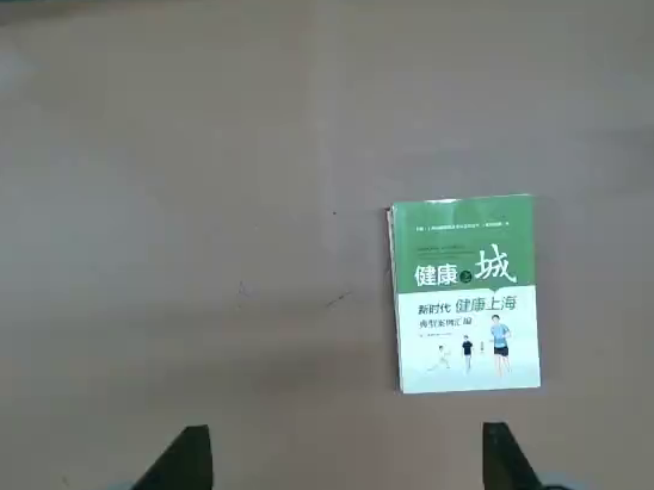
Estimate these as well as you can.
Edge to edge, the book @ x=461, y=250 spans 17 centimeters.
